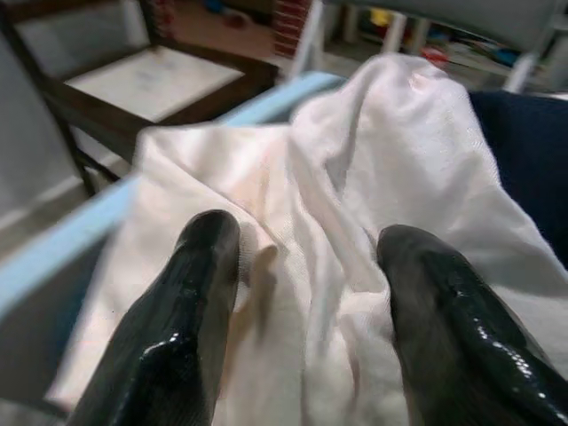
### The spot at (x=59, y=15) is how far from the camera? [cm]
80.7 cm

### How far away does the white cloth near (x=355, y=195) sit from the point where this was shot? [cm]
11.5 cm

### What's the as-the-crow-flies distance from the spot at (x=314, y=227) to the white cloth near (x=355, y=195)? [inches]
0.8 in

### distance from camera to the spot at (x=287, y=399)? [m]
0.084 m

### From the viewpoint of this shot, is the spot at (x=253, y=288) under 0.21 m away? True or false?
True

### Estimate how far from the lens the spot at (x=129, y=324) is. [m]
0.062 m

